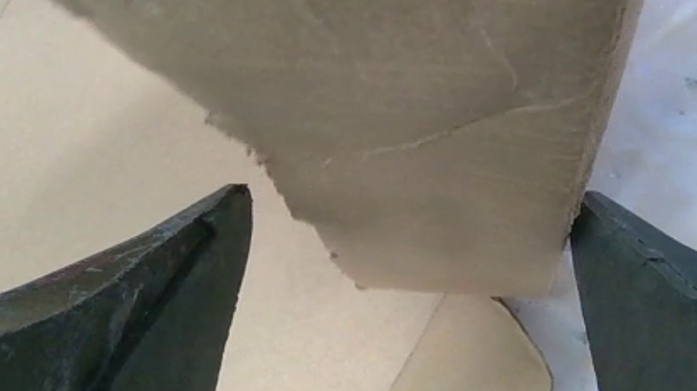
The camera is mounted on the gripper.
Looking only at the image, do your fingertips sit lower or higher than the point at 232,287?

higher

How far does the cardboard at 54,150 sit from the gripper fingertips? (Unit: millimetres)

210

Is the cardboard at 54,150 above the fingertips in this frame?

yes

